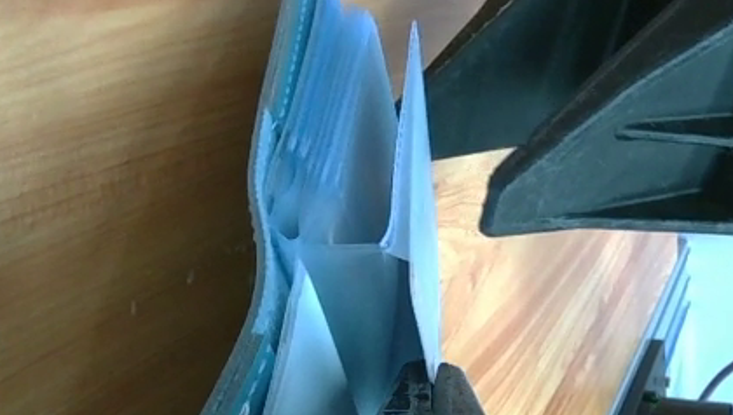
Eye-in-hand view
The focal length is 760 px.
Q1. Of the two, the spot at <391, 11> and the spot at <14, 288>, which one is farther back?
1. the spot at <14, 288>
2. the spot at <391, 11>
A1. 2.

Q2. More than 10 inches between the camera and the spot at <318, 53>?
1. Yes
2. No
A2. 2.

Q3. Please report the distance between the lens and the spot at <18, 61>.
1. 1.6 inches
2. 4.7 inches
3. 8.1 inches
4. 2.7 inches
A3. 2.

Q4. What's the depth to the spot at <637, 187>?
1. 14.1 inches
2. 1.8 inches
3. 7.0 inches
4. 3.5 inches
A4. 3.

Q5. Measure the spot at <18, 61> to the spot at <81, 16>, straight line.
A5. 0.6 inches

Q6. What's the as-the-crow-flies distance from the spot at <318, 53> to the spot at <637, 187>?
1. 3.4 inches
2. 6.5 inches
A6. 1.

